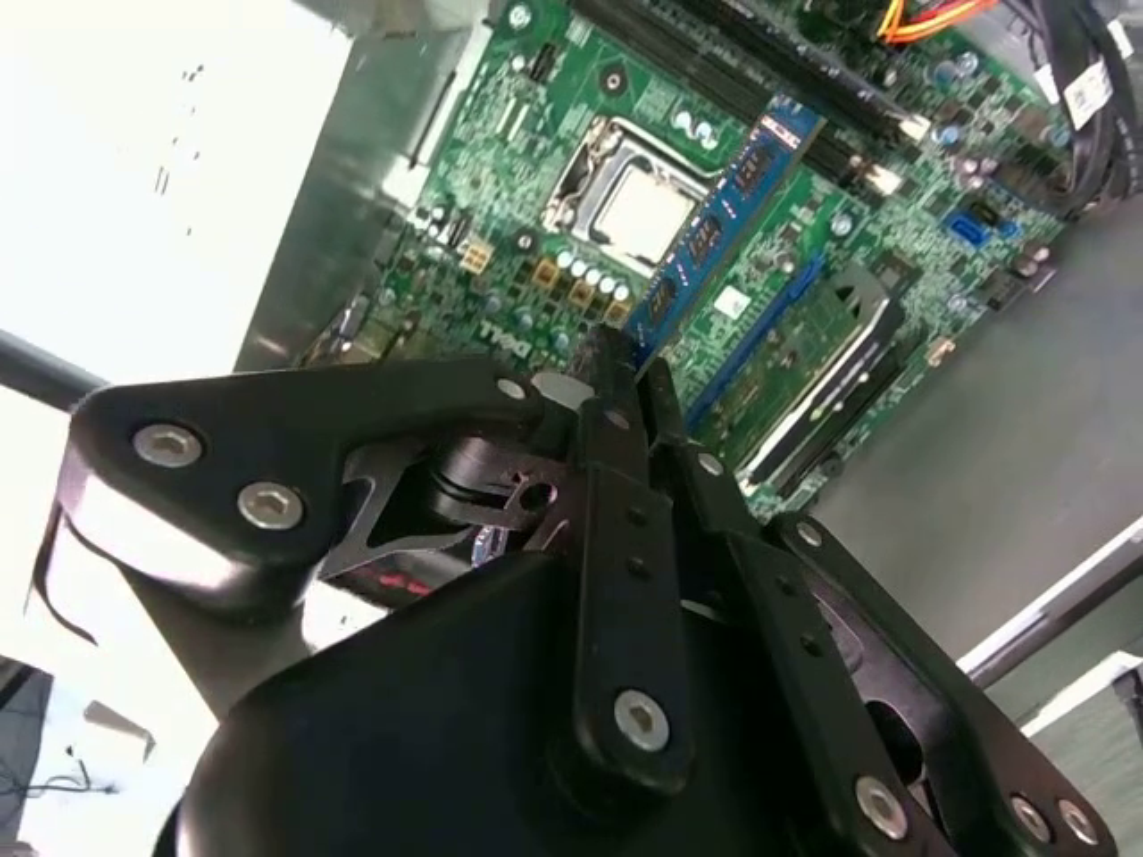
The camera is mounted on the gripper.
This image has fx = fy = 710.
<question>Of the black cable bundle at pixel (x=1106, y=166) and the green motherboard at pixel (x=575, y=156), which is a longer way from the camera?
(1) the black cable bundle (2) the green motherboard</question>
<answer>2</answer>
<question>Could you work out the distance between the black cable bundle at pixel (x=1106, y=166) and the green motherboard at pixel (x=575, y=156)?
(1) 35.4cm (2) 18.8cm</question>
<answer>2</answer>
